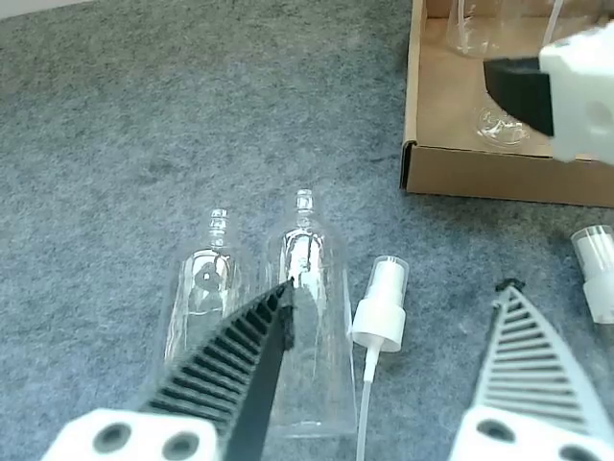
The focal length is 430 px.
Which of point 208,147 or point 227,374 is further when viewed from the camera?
point 208,147

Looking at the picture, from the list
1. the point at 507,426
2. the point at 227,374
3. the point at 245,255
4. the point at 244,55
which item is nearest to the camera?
the point at 507,426

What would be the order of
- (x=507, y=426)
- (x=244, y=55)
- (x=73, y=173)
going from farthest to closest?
(x=244, y=55) > (x=73, y=173) > (x=507, y=426)

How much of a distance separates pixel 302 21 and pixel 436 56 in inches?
4.11

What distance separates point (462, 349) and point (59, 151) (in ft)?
0.90

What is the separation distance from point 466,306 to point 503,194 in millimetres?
63

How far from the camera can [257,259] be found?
231 millimetres

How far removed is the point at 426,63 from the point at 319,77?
0.07 meters

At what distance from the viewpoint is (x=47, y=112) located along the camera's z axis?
0.31 m

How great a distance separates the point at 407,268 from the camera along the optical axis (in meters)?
0.21

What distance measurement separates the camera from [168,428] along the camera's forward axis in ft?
0.24

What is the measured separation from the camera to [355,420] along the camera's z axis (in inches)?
7.40

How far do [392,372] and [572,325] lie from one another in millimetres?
83

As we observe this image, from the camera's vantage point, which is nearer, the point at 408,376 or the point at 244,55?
the point at 408,376

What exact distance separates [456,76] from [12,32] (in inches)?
14.19

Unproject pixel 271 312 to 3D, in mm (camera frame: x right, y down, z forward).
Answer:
(-10, 22, 118)

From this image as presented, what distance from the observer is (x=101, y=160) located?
280 millimetres

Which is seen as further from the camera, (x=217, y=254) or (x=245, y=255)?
(x=245, y=255)

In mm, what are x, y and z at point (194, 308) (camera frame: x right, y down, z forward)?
(-51, 36, 198)

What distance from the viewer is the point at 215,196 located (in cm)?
25.5

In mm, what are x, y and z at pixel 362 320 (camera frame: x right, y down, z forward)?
(24, 39, 190)

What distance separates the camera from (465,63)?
0.912ft

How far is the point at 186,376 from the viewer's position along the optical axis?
0.302 ft
